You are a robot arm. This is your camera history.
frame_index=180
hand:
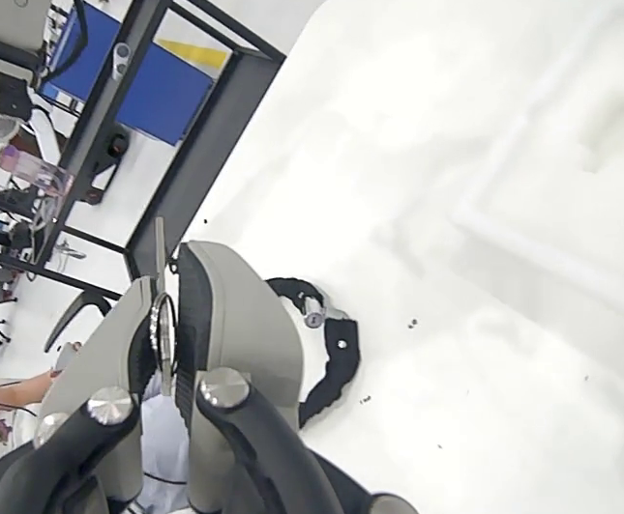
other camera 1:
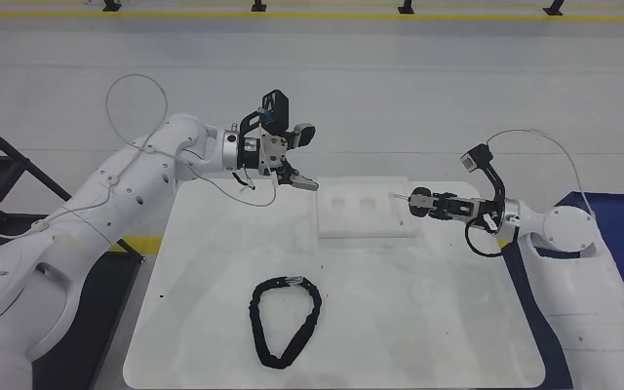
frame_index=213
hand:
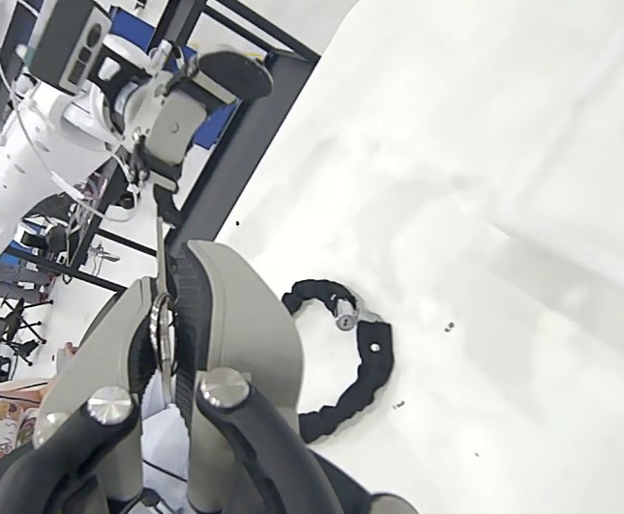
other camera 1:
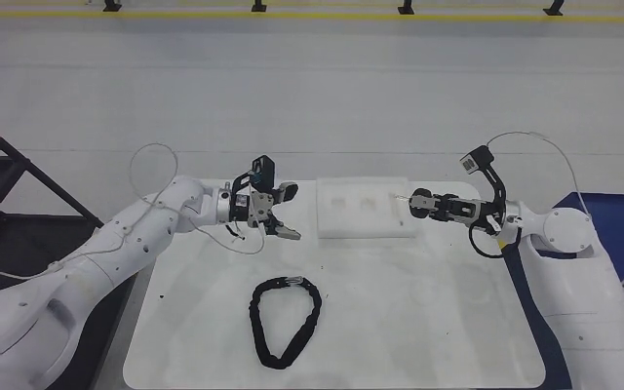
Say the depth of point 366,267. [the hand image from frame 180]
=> It's about 508 mm away.
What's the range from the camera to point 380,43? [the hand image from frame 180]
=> It's about 614 mm away.
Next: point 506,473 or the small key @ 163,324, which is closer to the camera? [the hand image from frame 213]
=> The closer one is the small key @ 163,324.
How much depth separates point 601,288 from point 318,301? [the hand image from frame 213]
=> Point 318,301 is farther by 209 mm.
